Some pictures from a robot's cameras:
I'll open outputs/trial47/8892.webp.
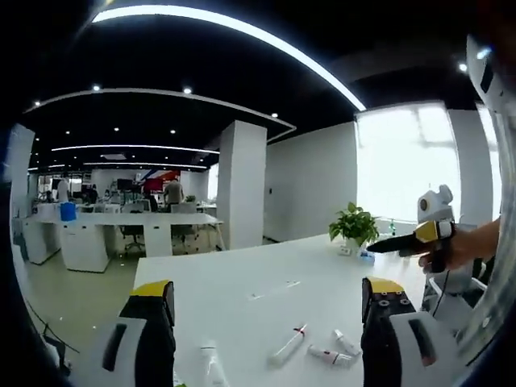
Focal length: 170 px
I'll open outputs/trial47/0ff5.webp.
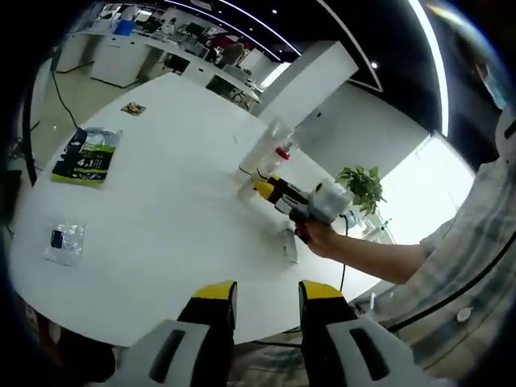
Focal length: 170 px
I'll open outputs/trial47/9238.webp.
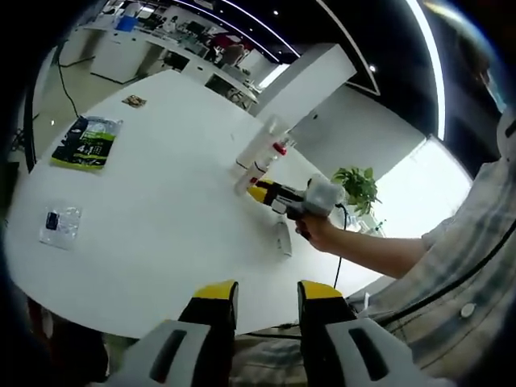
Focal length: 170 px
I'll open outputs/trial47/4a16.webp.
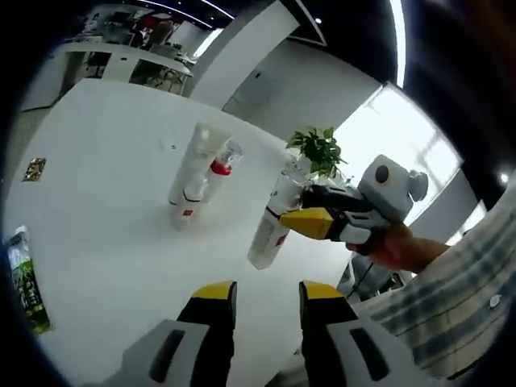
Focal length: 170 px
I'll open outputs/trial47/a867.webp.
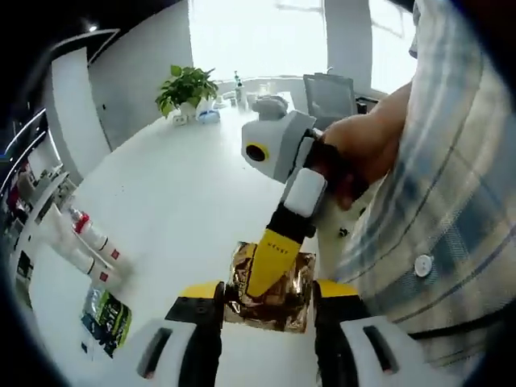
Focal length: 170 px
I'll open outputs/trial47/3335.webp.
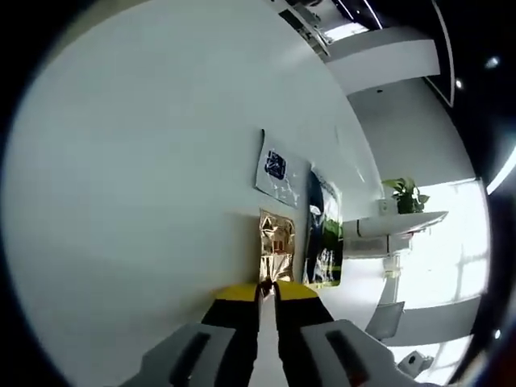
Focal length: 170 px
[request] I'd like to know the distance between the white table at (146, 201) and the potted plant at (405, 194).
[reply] About 3.9 feet.
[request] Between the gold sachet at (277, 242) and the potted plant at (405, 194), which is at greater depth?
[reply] The potted plant.
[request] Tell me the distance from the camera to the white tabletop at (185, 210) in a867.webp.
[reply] About 1.1 feet.
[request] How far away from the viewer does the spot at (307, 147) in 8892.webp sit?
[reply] About 10.3 feet.
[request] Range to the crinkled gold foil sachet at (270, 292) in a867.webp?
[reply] About 0.3 feet.
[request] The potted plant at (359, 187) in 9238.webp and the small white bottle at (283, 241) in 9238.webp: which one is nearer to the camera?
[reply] The small white bottle.
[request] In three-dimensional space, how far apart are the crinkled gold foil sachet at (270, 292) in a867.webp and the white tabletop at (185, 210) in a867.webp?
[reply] About 0.9 feet.
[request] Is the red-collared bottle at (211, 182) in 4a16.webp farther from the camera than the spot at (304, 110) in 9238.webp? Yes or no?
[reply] No.
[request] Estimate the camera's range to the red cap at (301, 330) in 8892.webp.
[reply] About 1.2 feet.
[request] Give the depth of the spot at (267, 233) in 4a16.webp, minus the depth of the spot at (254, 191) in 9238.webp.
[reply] -0.6 feet.
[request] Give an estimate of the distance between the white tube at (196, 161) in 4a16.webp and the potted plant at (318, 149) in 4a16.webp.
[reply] About 2.9 feet.
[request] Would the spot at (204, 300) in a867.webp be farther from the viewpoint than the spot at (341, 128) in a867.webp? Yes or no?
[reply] No.
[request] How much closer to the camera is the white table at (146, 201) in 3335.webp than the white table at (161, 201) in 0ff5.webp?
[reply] 0.5 feet.
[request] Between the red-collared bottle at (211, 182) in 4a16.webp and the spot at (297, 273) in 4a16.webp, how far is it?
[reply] About 1.0 feet.
